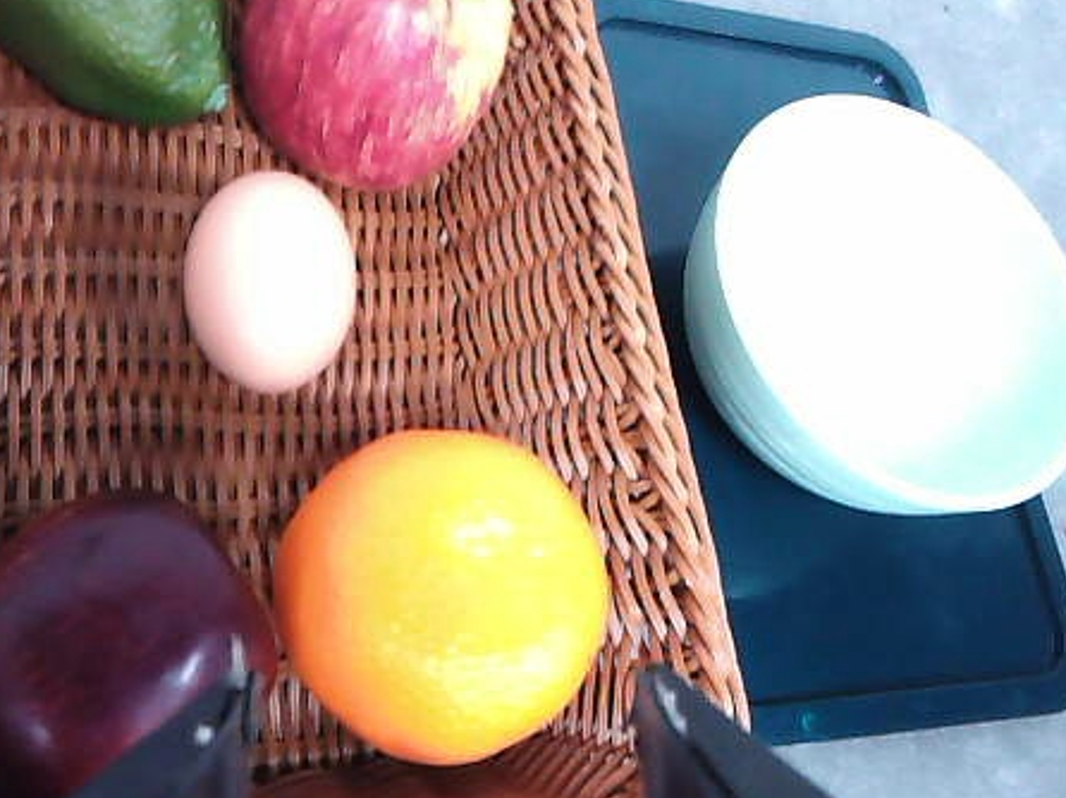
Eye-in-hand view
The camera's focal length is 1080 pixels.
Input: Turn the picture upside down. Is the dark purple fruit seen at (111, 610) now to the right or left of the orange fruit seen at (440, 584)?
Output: right
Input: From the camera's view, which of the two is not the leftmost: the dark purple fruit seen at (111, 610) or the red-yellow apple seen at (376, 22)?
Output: the red-yellow apple
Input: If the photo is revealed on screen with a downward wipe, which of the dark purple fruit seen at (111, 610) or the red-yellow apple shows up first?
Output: the red-yellow apple
